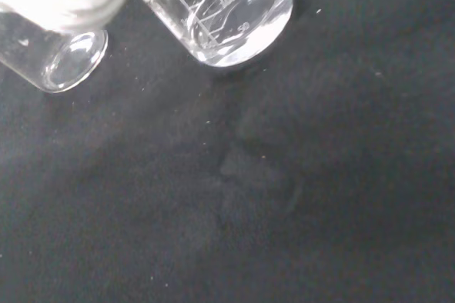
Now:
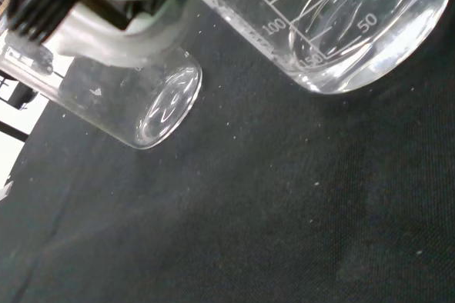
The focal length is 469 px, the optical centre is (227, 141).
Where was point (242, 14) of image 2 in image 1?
[168, 10]
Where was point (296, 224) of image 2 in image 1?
[193, 146]
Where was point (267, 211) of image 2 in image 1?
[173, 139]
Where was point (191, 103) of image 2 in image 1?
[99, 59]
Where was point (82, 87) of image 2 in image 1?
[12, 38]
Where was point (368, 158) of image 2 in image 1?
[239, 107]
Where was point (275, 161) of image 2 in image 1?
[177, 107]
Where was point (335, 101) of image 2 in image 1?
[219, 71]
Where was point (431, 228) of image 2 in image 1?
[270, 144]
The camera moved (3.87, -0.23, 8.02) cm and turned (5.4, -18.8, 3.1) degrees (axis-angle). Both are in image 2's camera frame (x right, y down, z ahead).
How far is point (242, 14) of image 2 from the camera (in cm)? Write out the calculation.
Same point in image 1: (168, 10)
Lens distortion: small
Without the rotation = (168, 10) rotated by (-5.4, 18.8, -3.1) degrees = (317, 55)
Parallax in x = 317 - 242 = 75 px
Pixels from centre = 317 - 227 = 90 px
Depth = (focal length · move right - pixels from centre · move ahead) / parallax = (469 · 3.87 - 90 · 8.02) / 75 = (1815.03 - 721.8) / 75 = 1093.23 / 75 = 14.6 cm
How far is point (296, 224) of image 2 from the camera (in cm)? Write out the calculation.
Same point in image 1: (193, 146)
Lens distortion: small
Without the rotation = (193, 146) rotated by (-5.4, 18.8, -3.1) degrees = (352, 189)
Parallax in x = 352 - 296 = 56 px
Pixels from centre = 352 - 227 = 125 px
Depth = (focal length · move right - pixels from centre · move ahead) / parallax = (469 · 3.87 - 125 · 8.02) / 56 = (1815.03 - 1002.5) / 56 = 812.53 / 56 = 14.5 cm
